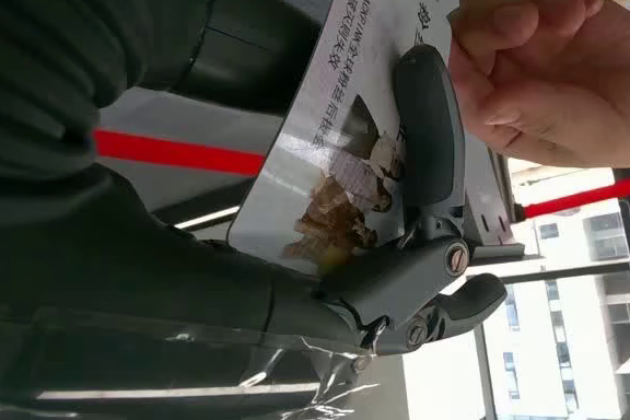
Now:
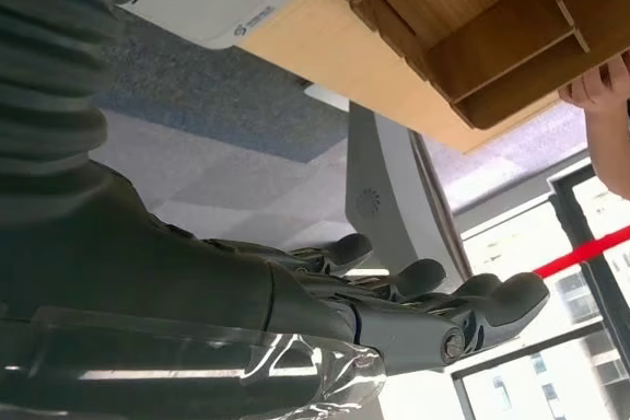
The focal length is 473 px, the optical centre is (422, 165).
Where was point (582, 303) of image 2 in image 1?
[608, 245]
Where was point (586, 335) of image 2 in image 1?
[605, 273]
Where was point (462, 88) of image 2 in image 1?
out of view
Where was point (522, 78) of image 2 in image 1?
out of view
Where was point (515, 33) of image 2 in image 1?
out of view
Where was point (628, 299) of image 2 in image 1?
out of view
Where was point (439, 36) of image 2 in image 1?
out of view
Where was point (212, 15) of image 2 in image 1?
out of view
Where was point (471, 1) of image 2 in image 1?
out of view
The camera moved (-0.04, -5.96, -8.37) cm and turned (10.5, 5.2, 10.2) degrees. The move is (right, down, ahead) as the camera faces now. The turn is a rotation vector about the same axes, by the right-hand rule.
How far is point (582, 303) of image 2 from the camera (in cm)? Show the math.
Same point in image 1: (608, 245)
Lens distortion: small
Corrected for the turn = (608, 245) rotated by (-10.5, -5.2, -10.2) degrees = (586, 302)
Disparity in x = 586 − 582 = 4 px, too small to triangulate
Depth ≈ 353.6 cm
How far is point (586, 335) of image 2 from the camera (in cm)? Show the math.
Same point in image 1: (605, 273)
Lens distortion: small
Corrected for the turn = (605, 273) rotated by (-10.5, -5.2, -10.2) degrees = (590, 331)
Disparity in x = 590 − 586 = 4 px, too small to triangulate
Depth ≈ 348.2 cm
